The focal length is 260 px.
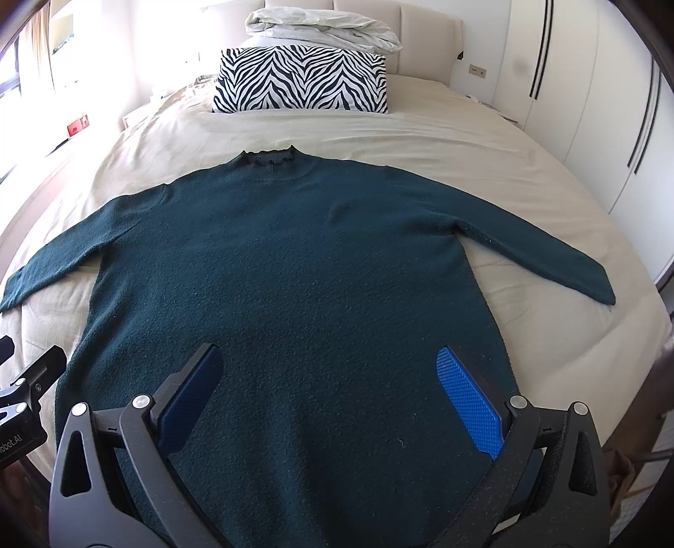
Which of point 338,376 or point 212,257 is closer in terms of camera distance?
point 338,376

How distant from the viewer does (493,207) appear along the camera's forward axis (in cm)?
40.4

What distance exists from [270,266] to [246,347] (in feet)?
0.332

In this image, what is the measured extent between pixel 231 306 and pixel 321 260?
115mm

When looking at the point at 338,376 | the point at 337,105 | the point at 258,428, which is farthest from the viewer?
the point at 337,105

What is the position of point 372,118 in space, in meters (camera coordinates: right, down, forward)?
(0.126, -0.456, 0.653)

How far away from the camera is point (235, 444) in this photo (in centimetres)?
17.1

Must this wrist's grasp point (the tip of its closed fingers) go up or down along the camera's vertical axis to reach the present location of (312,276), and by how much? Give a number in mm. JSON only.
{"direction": "up", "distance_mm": 33}

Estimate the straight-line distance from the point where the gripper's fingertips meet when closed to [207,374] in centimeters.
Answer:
6.4

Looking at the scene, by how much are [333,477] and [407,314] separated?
0.582 feet

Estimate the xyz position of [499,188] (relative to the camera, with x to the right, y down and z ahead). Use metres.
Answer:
(0.373, -0.186, 0.454)

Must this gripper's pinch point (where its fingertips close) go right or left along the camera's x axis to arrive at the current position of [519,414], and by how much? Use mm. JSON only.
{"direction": "right", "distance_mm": 60}

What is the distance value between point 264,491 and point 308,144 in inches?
22.61

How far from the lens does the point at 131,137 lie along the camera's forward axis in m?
0.610

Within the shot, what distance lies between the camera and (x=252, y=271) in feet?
0.940

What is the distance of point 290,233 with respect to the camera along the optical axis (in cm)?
33.0

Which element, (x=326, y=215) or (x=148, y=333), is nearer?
(x=148, y=333)

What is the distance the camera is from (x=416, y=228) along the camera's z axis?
13.44 inches

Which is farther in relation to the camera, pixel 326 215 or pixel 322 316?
pixel 326 215

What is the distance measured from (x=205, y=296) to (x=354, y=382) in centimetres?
18.0

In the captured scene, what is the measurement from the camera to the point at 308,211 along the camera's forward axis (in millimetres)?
358

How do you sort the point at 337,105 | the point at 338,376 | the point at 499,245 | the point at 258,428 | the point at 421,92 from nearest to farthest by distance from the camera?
the point at 258,428 → the point at 338,376 → the point at 499,245 → the point at 337,105 → the point at 421,92

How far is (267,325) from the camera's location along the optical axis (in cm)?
24.6

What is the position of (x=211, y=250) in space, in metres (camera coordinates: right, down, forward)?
(-0.150, -0.030, 0.304)

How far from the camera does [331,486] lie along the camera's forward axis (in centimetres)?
15.5

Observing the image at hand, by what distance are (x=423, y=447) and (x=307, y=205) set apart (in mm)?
335

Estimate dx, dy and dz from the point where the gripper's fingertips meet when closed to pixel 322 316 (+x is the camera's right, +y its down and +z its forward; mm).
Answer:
(-8, 7, 128)
